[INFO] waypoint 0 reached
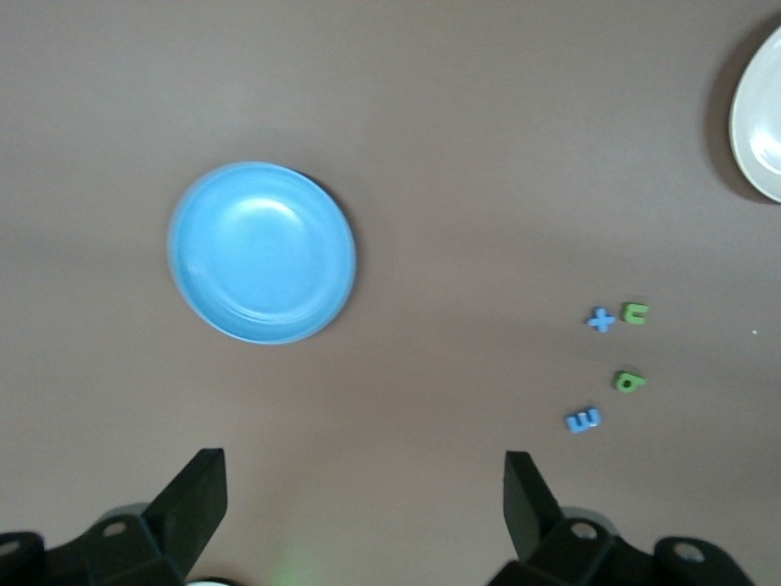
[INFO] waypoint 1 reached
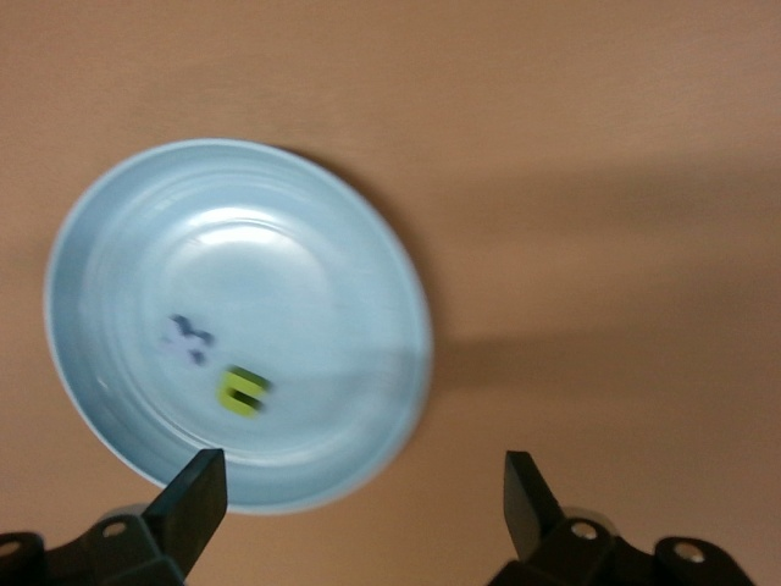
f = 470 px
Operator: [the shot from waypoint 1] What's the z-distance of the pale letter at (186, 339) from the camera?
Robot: 25.6 cm
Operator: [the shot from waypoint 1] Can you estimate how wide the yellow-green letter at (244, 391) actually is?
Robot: 2.4 cm
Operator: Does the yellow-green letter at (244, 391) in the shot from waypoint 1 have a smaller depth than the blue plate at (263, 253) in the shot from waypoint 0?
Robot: yes
